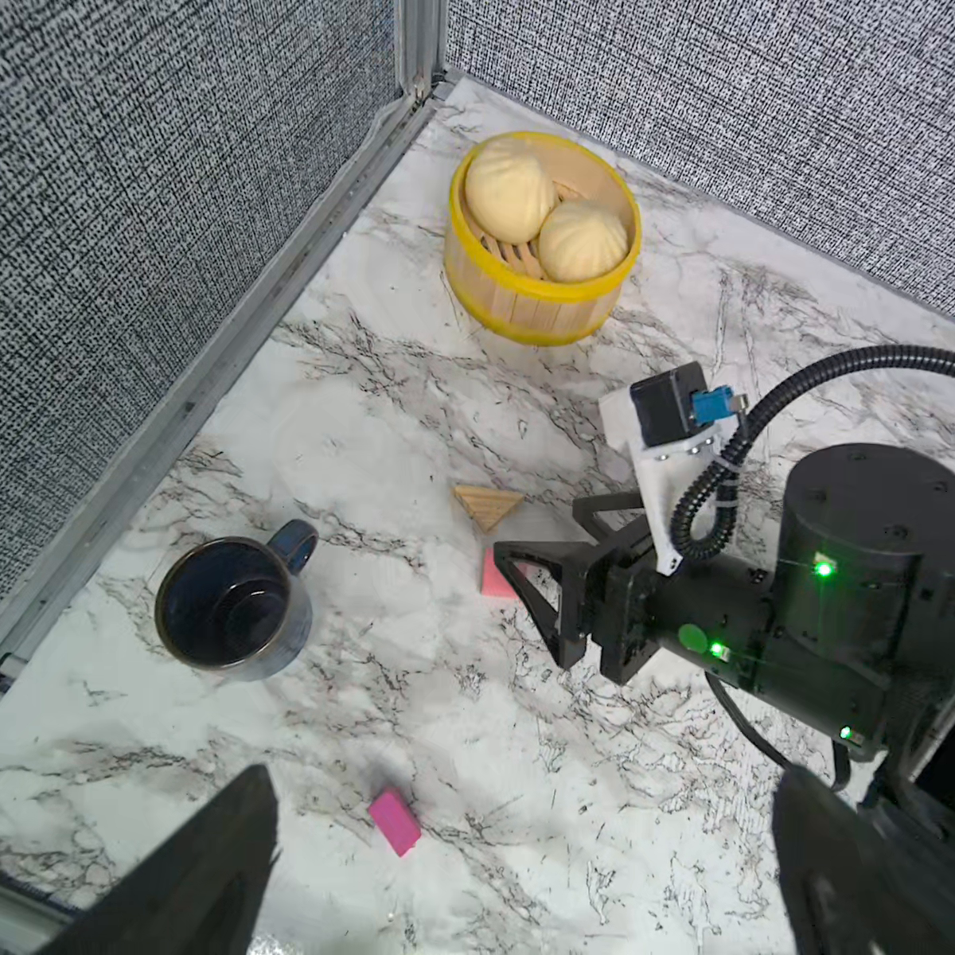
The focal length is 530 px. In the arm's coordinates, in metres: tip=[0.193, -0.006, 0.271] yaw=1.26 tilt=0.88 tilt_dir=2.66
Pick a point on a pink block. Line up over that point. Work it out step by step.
Pink block: pixel (391, 813)
Where the gripper would land: (431, 748)
Offset right in the image ≈ -0.022 m
Offset up in the image ≈ -0.030 m
Image right, in the arm's axes = (cos(yaw), sin(yaw)) = (cos(1.26), sin(1.26)) = (0.306, 0.952)
Image up, in the arm's axes = (-sin(yaw), cos(yaw)) = (-0.952, 0.306)
Move = offset right × image right + offset up × image up = -0.022 × (0.306, 0.952) + (-0.030) × (-0.952, 0.306) = (0.022, -0.030) m
New position = tip + move = (0.193, -0.006) + (0.022, -0.030) = (0.215, -0.036) m
Length of the move = √(0.022² + (-0.030)²) = 0.037 m
Lined up to begin with (within 0.02 m)? 0.037 ≥ 0.02, so no
